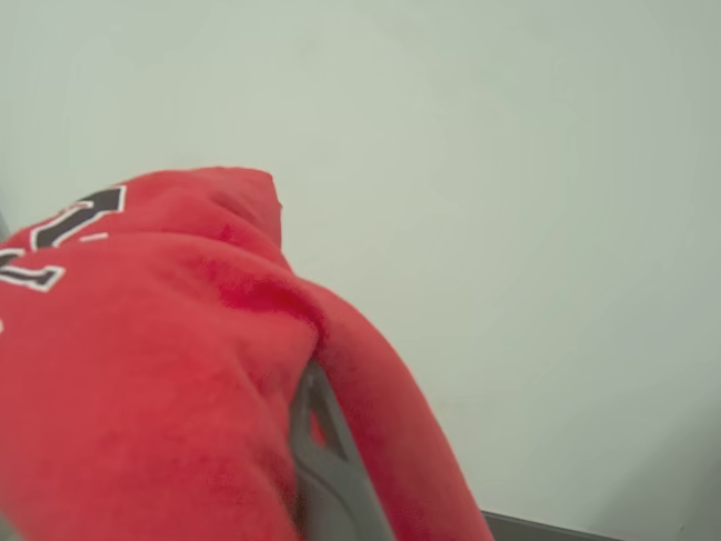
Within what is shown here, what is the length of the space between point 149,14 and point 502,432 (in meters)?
0.560

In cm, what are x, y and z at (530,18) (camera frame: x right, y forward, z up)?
(11.9, 43.0, 17.7)

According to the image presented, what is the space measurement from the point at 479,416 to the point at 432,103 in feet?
1.057

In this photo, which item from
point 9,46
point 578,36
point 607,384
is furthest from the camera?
point 9,46

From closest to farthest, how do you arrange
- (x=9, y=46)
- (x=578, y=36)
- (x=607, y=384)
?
1. (x=578, y=36)
2. (x=607, y=384)
3. (x=9, y=46)

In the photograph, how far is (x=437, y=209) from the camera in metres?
0.517

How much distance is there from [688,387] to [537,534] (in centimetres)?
26.2

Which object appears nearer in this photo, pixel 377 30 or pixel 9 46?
pixel 377 30

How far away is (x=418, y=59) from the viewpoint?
0.474 meters

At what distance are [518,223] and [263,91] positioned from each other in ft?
0.870

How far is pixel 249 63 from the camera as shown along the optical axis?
21.09 inches

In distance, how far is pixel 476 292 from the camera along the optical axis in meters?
0.534

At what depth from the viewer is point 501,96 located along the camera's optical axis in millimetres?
459

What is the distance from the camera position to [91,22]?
1.930ft

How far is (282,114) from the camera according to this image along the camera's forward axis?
544 mm

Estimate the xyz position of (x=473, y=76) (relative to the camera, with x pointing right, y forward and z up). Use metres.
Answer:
(0.086, 0.462, 0.149)

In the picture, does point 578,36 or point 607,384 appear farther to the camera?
point 607,384

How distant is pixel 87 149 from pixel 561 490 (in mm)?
687

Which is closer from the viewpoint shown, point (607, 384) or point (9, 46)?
point (607, 384)

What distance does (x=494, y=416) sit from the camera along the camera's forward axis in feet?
1.918

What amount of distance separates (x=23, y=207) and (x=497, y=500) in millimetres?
753

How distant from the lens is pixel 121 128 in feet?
2.083

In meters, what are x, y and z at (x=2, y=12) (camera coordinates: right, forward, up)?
(-0.412, 0.633, 0.299)
